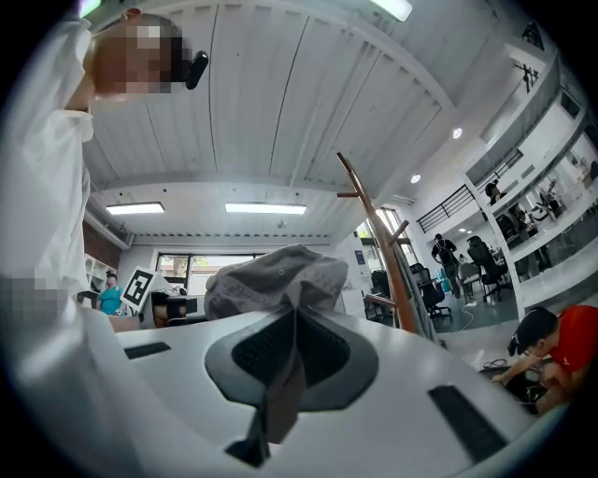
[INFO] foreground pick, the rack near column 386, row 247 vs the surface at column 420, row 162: the rack near column 386, row 247
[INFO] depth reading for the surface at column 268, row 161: 1.73 m
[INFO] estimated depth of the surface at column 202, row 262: 3.29 m
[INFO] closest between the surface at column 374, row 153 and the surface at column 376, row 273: the surface at column 374, row 153
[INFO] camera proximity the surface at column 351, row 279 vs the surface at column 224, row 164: the surface at column 224, row 164
